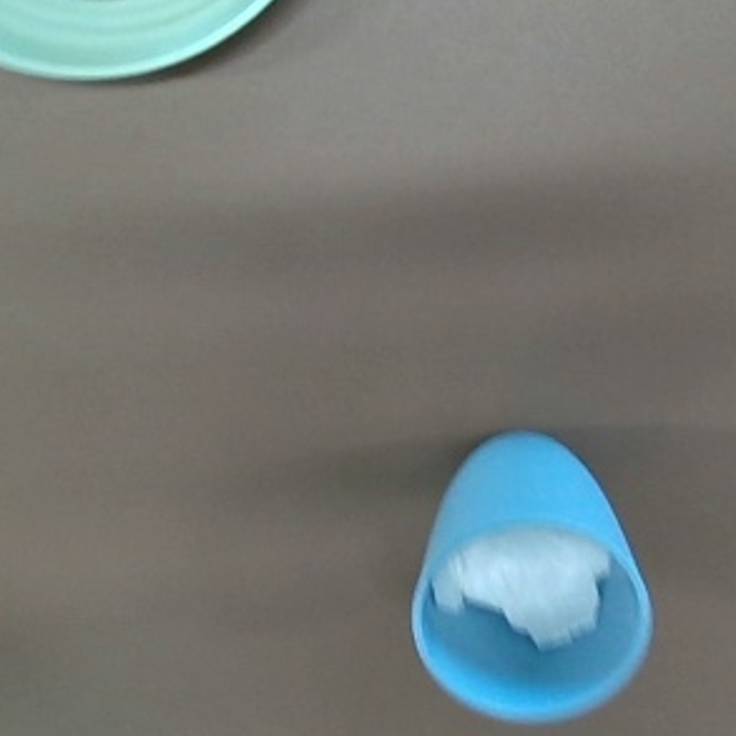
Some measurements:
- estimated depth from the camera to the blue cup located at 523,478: 35.8 centimetres
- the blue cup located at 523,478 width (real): 7.8 centimetres
